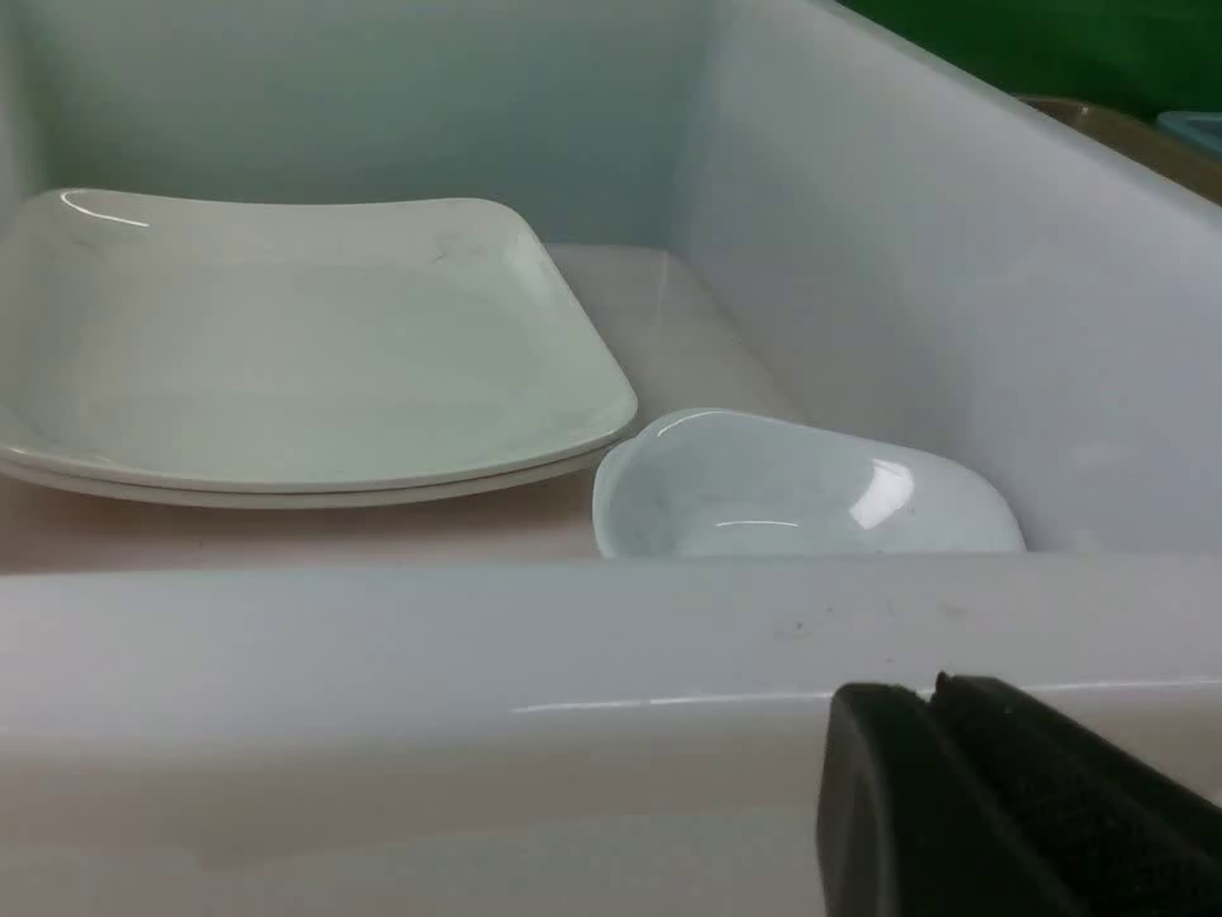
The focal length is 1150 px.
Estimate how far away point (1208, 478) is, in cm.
29.9
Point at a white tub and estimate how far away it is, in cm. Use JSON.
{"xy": [411, 724], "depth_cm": 13.4}
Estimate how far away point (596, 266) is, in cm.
60.0
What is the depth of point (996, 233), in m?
0.379
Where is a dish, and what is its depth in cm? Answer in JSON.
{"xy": [727, 482], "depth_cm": 38.2}
